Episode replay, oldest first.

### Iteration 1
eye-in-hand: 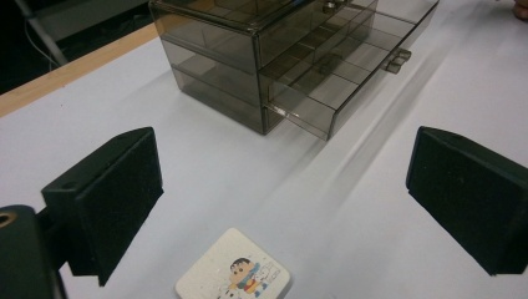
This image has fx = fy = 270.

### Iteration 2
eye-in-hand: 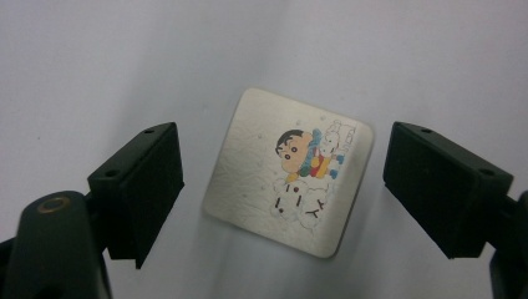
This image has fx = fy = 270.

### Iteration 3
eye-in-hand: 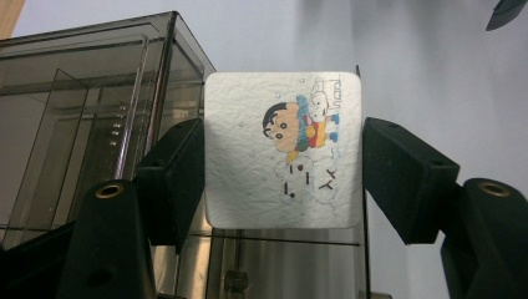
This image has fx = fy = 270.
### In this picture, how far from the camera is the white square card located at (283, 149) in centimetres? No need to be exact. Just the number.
10

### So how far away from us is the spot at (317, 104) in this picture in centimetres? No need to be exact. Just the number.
10

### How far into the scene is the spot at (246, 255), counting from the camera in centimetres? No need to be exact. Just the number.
17

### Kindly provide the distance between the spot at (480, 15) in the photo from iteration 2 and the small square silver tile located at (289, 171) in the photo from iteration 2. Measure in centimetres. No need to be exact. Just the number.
11

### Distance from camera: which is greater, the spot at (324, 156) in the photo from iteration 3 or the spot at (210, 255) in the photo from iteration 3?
spot at (210, 255) in the photo from iteration 3

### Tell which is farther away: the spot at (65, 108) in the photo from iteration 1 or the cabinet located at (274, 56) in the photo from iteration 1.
spot at (65, 108) in the photo from iteration 1

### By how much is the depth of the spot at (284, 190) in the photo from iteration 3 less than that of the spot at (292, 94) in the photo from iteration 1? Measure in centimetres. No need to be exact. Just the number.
12

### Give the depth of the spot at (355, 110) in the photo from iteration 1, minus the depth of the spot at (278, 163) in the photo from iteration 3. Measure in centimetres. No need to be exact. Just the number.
19

